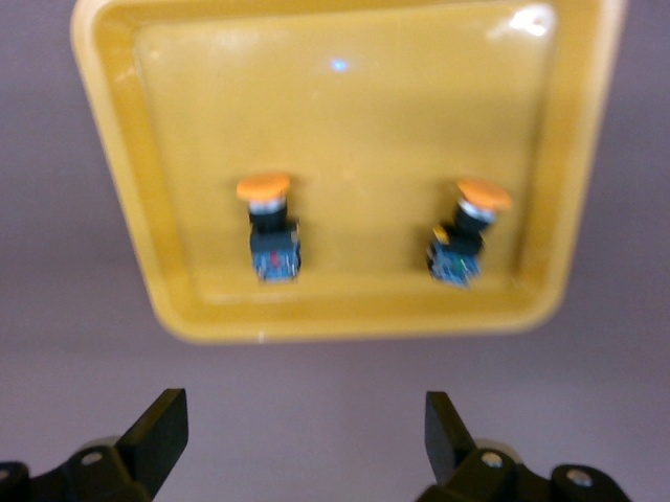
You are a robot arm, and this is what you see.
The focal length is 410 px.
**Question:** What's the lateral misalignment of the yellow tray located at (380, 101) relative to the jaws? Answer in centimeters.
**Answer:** Something like 4.3 cm right.

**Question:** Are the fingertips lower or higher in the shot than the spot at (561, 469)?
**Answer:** The fingertips are higher in the shot.

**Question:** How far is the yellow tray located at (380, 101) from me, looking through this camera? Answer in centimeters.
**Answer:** Somewhere near 28.7 cm.

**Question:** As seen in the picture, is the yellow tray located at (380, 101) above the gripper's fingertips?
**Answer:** Yes.

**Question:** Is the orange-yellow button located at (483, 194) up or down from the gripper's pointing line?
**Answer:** It's up in the gripper's frame.

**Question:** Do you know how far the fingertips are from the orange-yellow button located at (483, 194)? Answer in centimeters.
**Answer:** I estimate 20.3 cm.

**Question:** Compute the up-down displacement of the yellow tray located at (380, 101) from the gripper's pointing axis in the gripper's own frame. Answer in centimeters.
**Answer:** That's 15.1 cm up, gripper frame.

